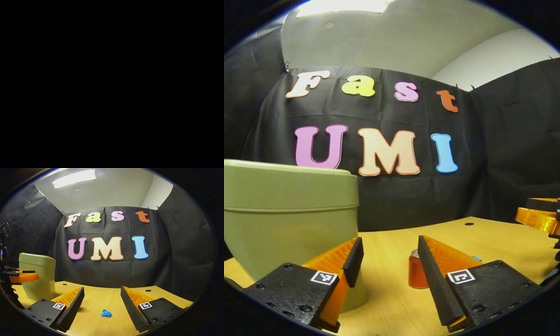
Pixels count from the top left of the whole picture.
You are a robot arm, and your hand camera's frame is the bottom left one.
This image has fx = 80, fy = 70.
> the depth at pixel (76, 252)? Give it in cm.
82
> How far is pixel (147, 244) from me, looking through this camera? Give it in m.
0.76
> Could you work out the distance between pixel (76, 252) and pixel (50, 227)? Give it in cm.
68
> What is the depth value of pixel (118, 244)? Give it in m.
0.79
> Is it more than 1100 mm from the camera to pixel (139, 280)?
no
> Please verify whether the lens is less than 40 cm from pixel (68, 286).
no
